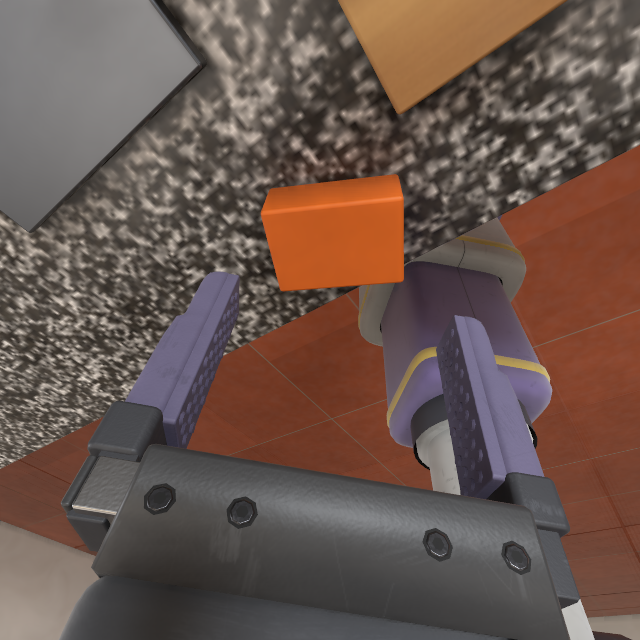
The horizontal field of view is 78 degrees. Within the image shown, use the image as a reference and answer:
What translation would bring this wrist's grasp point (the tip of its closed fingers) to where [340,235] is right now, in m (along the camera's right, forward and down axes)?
(0.003, 0.067, -0.041)

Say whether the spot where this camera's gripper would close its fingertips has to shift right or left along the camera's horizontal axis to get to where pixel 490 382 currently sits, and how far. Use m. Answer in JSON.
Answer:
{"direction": "right", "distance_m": 0.038}

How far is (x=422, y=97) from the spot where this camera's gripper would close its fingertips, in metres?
0.110

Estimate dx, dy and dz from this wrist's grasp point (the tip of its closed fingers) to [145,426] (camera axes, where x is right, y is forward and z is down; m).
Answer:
(-0.042, -0.053, 0.023)

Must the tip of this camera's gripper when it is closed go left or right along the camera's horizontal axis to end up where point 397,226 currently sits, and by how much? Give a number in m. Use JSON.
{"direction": "right", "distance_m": 0.031}

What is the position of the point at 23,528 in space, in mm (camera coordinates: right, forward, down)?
(-2537, 3343, 1784)

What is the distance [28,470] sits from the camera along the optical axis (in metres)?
2.605

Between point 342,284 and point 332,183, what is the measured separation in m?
0.054

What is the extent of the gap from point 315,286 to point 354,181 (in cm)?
5.9

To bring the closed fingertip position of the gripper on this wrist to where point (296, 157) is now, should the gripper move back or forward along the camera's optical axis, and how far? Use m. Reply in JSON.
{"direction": "forward", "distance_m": 0.073}

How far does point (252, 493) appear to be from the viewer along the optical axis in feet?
0.209

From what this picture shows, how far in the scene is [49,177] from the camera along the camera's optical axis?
20.8cm

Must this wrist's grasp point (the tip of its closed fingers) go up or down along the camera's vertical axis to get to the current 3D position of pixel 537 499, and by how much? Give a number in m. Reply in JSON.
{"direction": "down", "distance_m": 0.039}

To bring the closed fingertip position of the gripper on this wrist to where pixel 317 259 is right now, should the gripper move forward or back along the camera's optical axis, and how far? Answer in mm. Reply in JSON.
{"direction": "forward", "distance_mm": 78}

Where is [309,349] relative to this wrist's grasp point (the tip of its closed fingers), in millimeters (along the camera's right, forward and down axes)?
(-53, 1544, 129)

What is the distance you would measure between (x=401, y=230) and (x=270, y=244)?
6.7 cm

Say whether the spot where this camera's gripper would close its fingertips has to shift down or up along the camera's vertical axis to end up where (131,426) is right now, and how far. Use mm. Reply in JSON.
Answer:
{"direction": "down", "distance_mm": 23}

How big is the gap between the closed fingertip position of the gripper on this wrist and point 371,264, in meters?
0.085

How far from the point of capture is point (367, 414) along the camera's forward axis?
195.6 centimetres

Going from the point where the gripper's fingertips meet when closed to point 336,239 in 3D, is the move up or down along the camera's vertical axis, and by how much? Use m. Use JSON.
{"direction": "up", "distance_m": 0.039}
